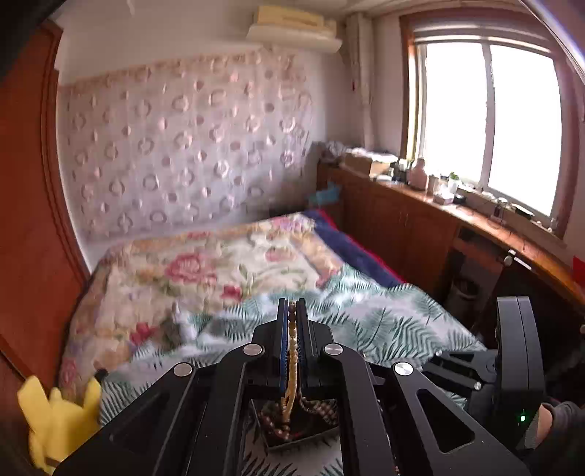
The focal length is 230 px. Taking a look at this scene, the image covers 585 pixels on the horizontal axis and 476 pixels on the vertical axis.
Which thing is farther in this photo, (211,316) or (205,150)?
(205,150)

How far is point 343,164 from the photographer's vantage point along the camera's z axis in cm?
188.9

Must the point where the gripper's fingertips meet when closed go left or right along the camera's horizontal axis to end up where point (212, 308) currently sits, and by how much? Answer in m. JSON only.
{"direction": "left", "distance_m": 0.294}

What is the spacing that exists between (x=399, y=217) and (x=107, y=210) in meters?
2.351

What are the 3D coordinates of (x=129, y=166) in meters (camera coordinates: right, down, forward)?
(-1.331, -0.684, 1.403)

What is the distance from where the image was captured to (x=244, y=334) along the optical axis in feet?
1.944

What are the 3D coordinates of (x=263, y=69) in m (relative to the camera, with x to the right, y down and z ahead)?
(-0.246, -1.558, 1.479)

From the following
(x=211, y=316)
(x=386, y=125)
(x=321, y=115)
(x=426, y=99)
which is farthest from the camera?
(x=321, y=115)

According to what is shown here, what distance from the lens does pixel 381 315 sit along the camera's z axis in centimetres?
40.5

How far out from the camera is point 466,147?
1.203 meters

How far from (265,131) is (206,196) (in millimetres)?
778

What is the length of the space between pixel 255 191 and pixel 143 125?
47.49 inches

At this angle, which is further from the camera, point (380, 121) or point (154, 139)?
point (380, 121)

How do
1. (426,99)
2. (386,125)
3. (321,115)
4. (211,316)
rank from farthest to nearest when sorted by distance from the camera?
(321,115) > (386,125) > (426,99) > (211,316)

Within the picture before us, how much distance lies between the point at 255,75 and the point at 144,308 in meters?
1.897

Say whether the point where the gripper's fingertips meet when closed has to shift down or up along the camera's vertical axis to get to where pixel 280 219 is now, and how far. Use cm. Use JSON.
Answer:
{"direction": "up", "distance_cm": 22.6}

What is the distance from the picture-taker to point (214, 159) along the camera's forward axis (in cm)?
172.9

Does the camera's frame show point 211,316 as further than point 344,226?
No

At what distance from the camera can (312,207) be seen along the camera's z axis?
1901 mm

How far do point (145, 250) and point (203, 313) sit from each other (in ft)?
2.127

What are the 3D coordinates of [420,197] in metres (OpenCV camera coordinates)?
(0.843, -0.336, 1.272)

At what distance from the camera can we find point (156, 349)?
56.4 centimetres

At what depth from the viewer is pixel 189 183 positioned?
1.730 m

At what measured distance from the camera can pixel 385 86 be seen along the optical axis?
152.1cm

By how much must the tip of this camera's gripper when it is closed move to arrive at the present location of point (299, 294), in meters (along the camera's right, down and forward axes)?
(0.032, 0.141, 0.733)

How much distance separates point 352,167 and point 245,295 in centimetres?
144.5

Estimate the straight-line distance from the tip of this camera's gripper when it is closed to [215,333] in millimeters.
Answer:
572
